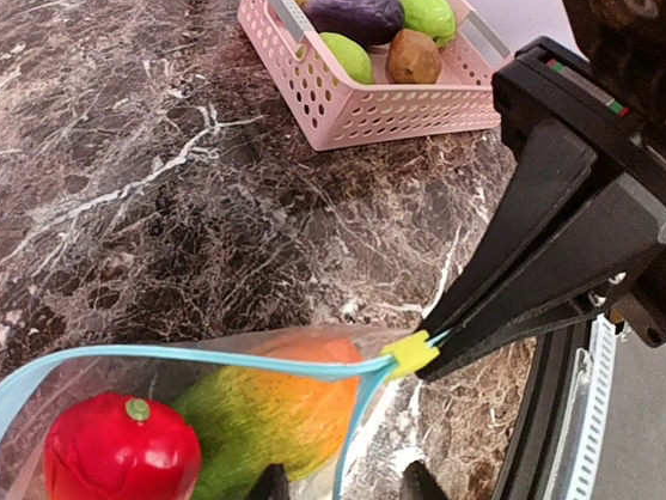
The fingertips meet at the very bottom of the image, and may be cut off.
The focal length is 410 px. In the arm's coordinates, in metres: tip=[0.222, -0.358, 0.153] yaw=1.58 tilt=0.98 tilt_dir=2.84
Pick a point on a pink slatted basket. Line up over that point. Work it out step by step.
Pink slatted basket: pixel (371, 104)
Spot straight below the gripper: (240, 469)
Error right in the picture: about 0.057 m
Error up in the picture: about 0.239 m
Picture right, in the arm's axes = (cos(yaw), sin(yaw)) = (cos(1.58), sin(1.58)) = (-0.009, 1.000)
Picture up, in the arm's axes = (-sin(yaw), cos(yaw)) = (-1.000, -0.009)
Move = error right * picture right + error up * picture up = 0.057 * (-0.009, 1.000) + 0.239 * (-1.000, -0.009) = (-0.240, 0.055) m
Goal = tip + move = (0.222, -0.358) + (-0.240, 0.055) = (-0.018, -0.303) m
Length of the move = sqrt((-0.240)^2 + 0.055^2) = 0.246 m
Lined up before the move (within 0.02 m)? 0.246 >= 0.02, so no
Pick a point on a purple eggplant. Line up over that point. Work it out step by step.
Purple eggplant: pixel (353, 2)
Spot straight below the gripper: (240, 469)
Error right in the picture: about 0.048 m
Error up in the picture: about 0.398 m
Picture right, in the arm's axes = (cos(yaw), sin(yaw)) = (cos(1.58), sin(1.58)) = (-0.009, 1.000)
Picture up, in the arm's axes = (-sin(yaw), cos(yaw)) = (-1.000, -0.009)
Move = error right * picture right + error up * picture up = 0.048 * (-0.009, 1.000) + 0.398 * (-1.000, -0.009) = (-0.398, 0.044) m
Goal = tip + move = (0.222, -0.358) + (-0.398, 0.044) = (-0.176, -0.314) m
Length of the move = sqrt((-0.398)^2 + 0.044^2) = 0.400 m
Lined up before the move (within 0.02 m)? 0.400 >= 0.02, so no
